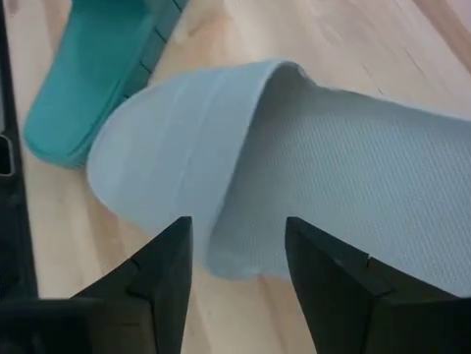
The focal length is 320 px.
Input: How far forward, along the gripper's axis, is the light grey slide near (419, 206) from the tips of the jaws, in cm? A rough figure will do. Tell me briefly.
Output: About 4 centimetres.
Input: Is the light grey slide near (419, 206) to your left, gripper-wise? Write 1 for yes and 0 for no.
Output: 0
